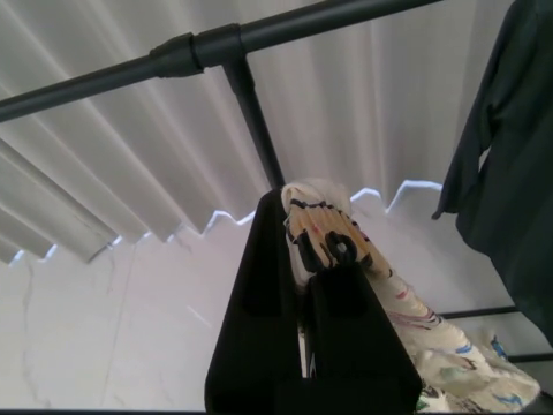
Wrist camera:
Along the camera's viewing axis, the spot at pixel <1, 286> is 168 centimeters out.
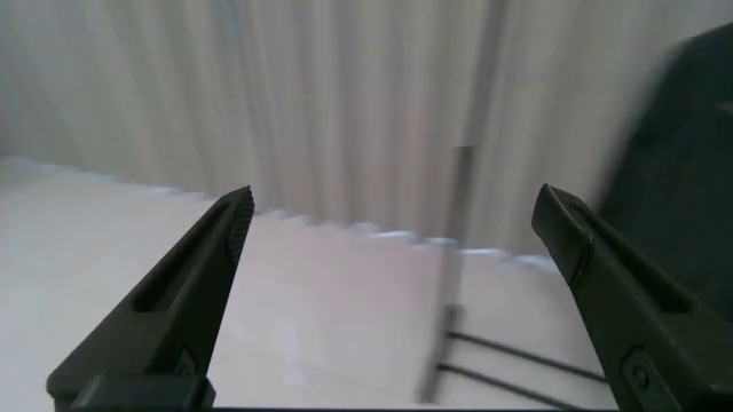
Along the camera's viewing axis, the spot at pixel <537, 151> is 138 centimeters out.
